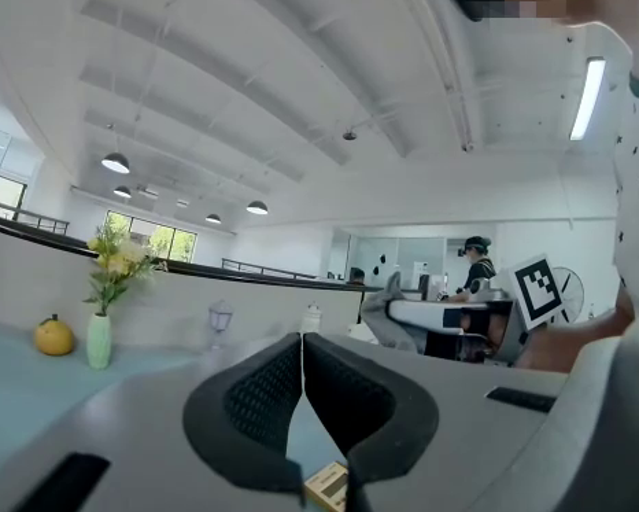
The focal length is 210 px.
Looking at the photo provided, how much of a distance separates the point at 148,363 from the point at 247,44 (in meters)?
3.252

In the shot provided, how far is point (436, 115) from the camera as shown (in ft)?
8.430

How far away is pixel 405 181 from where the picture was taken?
12.551 feet

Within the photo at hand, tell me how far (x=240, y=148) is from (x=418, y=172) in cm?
374.3

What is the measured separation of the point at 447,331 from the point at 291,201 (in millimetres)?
5614

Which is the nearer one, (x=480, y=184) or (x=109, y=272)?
(x=109, y=272)

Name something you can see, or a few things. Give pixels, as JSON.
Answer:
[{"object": "calculator", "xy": [327, 489]}]

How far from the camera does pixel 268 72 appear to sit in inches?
86.41

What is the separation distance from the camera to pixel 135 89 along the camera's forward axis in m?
2.029

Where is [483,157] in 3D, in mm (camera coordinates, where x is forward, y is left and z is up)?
(2877, -2897, 1613)

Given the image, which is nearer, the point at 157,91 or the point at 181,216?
the point at 157,91

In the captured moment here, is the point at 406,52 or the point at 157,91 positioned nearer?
the point at 406,52

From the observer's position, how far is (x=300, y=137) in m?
3.699

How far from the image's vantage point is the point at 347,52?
181.0 cm

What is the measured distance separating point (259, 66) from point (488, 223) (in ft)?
13.964

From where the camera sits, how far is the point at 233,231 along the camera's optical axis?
18.513 ft

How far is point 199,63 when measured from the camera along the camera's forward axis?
5.975 ft

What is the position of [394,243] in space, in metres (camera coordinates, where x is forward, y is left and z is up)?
(5.063, -1.870, 0.286)
